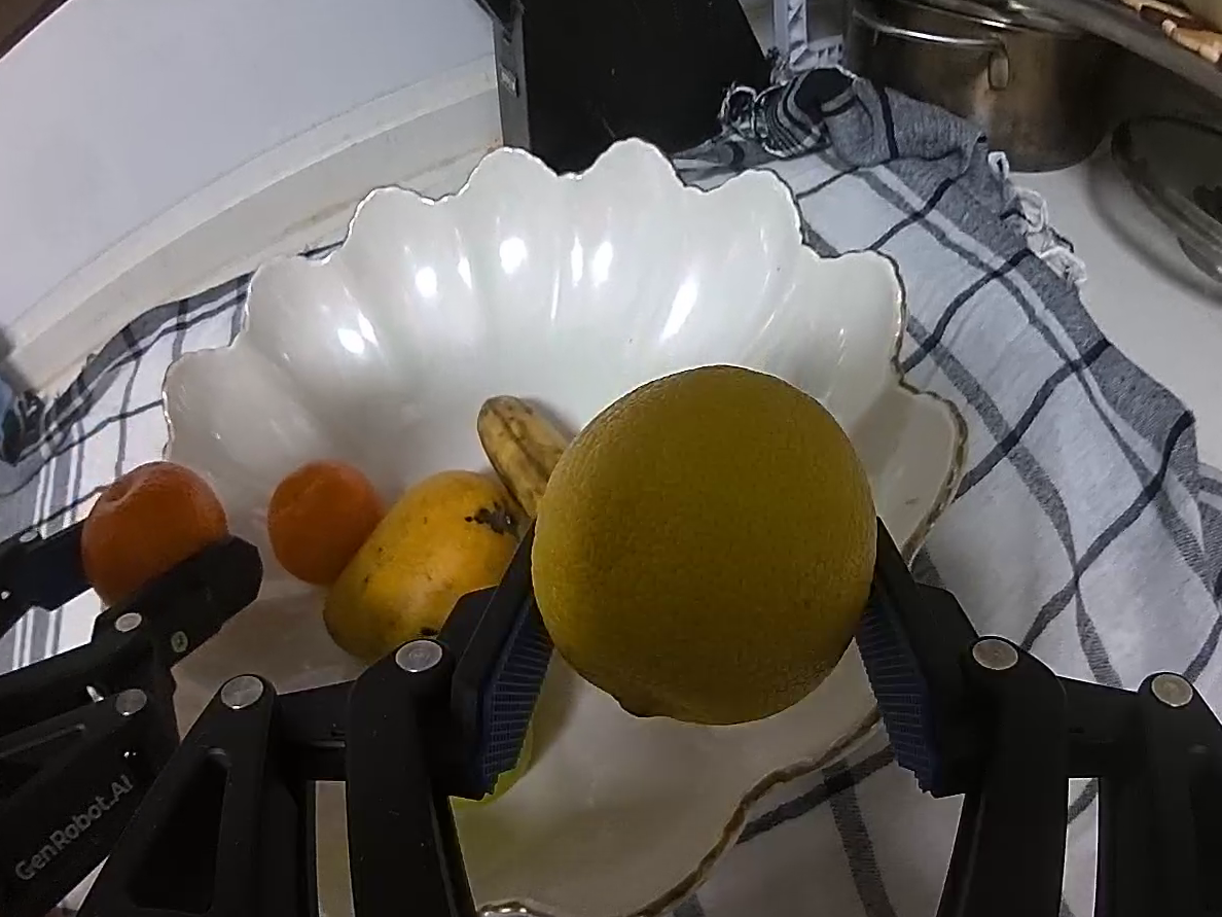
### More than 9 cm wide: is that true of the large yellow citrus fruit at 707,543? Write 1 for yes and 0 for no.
0

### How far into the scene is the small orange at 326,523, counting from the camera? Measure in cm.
18.1 cm

